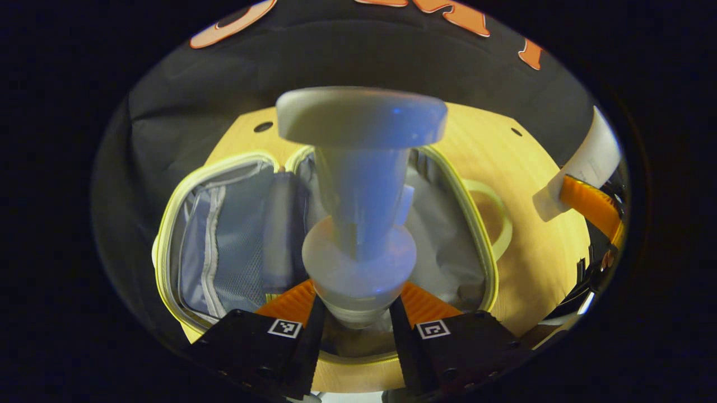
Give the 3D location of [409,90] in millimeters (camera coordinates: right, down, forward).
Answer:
(166, -413, 445)

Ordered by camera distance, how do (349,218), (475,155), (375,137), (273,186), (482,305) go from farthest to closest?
(475,155)
(273,186)
(482,305)
(349,218)
(375,137)

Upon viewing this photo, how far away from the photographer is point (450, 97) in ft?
1.501

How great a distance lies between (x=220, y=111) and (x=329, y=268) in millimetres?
683

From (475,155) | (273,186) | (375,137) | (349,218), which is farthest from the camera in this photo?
(475,155)

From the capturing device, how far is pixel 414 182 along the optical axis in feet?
0.868

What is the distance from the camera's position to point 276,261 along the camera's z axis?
6.00 inches

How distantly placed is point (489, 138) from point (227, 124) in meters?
0.866

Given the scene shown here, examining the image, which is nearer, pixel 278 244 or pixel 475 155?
pixel 278 244

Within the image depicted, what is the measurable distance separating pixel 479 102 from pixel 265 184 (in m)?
0.755

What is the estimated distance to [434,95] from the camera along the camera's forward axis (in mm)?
459

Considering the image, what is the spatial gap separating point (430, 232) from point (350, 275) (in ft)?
0.561

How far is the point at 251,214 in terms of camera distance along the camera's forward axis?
0.708 ft

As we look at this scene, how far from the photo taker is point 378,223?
0.063 meters

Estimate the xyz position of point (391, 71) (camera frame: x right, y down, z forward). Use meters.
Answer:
(0.098, -0.434, 0.374)

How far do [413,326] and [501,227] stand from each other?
24.8 centimetres

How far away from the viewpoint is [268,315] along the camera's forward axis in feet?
0.237

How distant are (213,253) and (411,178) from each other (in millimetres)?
326

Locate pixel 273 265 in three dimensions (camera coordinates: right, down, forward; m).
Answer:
(-0.081, 0.067, 0.149)

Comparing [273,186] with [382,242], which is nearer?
[382,242]

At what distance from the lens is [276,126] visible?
15.97 inches

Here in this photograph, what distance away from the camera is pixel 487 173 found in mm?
295
